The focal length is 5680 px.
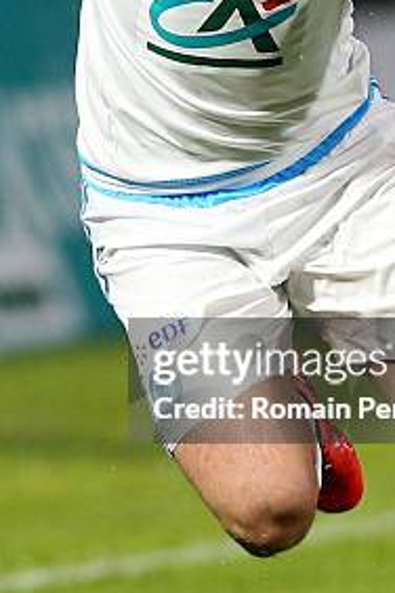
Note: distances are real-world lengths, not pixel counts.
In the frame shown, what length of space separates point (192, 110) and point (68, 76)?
40.3ft

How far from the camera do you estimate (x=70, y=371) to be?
72.4 ft

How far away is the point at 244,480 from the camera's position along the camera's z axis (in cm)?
1045

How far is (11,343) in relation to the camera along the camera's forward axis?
22452mm

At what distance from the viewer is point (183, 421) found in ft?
35.4

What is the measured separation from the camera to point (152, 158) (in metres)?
11.2

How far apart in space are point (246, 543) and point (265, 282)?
0.71 metres

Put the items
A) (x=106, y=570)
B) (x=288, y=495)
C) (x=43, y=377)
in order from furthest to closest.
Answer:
(x=43, y=377)
(x=106, y=570)
(x=288, y=495)

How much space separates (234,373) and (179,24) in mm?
690

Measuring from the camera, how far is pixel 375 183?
36.4ft

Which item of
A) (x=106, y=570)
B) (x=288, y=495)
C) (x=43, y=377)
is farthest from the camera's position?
(x=43, y=377)

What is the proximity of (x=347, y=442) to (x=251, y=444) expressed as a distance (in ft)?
3.30

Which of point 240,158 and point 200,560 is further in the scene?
point 200,560

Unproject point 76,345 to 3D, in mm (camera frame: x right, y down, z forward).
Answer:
(-487, 199, 22888)

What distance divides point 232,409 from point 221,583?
453 centimetres

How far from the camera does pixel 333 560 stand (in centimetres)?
1586

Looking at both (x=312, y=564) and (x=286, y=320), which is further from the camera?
(x=312, y=564)

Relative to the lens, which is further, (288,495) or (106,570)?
(106,570)

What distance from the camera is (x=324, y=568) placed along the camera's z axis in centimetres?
1561

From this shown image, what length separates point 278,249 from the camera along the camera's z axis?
1102 cm

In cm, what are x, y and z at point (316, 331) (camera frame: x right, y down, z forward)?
(24, 7, 1126)

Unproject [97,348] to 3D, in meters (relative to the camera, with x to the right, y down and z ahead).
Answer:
(-0.40, 0.21, 22.95)

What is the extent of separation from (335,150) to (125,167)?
1.41 ft
